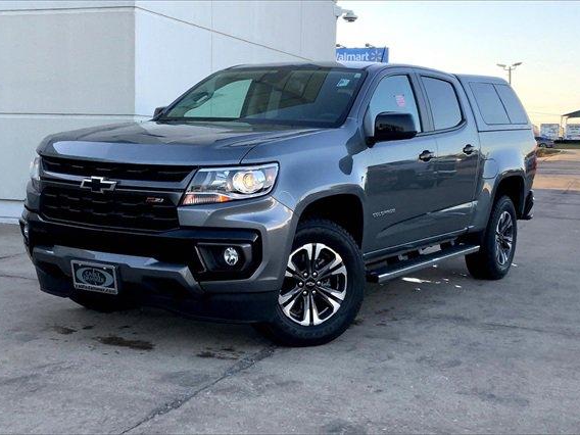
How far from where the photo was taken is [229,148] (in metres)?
4.51

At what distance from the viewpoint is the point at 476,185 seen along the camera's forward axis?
691 centimetres

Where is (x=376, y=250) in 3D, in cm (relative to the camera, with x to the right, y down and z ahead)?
(61, 23, 557)

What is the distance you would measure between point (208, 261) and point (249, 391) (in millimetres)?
762

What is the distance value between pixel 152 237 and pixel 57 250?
2.37 feet

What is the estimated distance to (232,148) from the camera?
14.8ft

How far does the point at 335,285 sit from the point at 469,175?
7.30ft

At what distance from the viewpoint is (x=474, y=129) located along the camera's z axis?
274 inches

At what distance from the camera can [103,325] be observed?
5393 mm

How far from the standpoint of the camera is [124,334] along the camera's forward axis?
17.0 ft

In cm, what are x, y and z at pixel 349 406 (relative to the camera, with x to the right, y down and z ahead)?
(30, 95, 395)

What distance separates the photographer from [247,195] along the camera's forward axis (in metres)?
4.47

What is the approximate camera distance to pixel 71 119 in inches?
392

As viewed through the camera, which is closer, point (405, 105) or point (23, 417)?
point (23, 417)

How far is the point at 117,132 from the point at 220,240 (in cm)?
117

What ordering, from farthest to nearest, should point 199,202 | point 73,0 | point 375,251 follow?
point 73,0 → point 375,251 → point 199,202

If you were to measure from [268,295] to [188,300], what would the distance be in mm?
459

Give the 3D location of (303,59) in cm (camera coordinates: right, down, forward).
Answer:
(26, -300, 1502)

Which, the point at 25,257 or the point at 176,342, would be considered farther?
the point at 25,257

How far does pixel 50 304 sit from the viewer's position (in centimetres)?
593

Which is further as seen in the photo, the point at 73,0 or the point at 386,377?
the point at 73,0

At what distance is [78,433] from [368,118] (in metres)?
2.96

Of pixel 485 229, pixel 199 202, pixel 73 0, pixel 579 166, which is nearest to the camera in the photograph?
pixel 199 202
